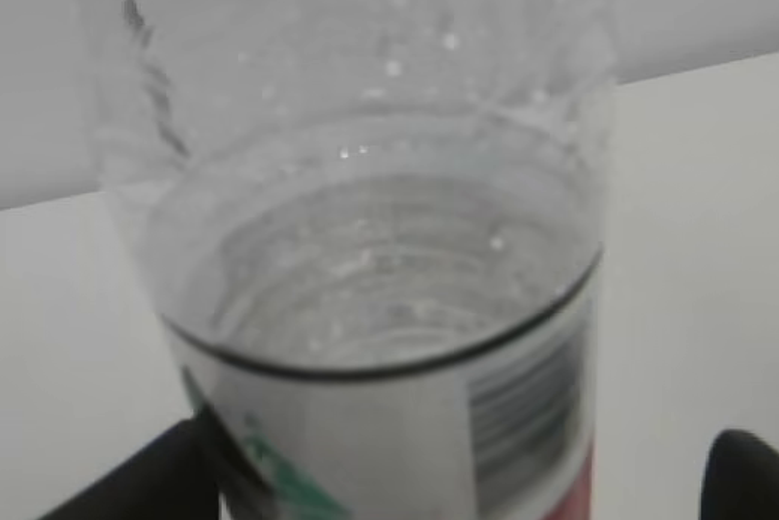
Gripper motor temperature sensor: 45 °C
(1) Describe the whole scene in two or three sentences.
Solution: A clear plastic bottle with a mostly white label stands in front of a plain, pale surface, seen close up and slightly blurred. The label has a barcode, a patch of green and a bit of red, and droplets cling to the clear plastic above it. Dark gripper tips show at the lower left and right edges.
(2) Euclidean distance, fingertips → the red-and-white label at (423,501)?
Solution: The gap is 3.5 cm.
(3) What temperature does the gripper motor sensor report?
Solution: The gripper motor sensor reports 45 °C.
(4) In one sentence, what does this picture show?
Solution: It shows a blurry close-up of a clear, labelled plastic bottle between the dark tips of a gripper.
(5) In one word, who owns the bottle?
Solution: Unknown
